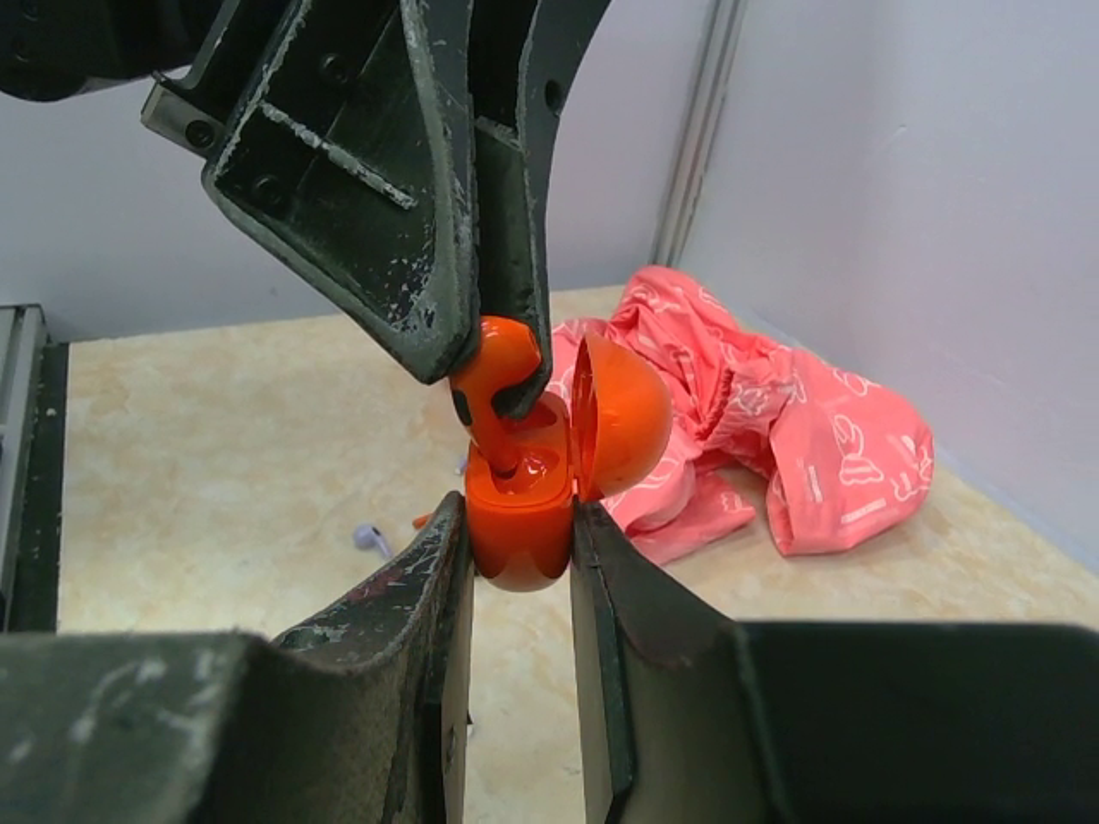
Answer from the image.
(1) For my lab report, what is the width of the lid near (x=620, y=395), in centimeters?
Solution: 1.9 cm
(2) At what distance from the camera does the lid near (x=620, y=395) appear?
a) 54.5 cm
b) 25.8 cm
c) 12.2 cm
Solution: c)
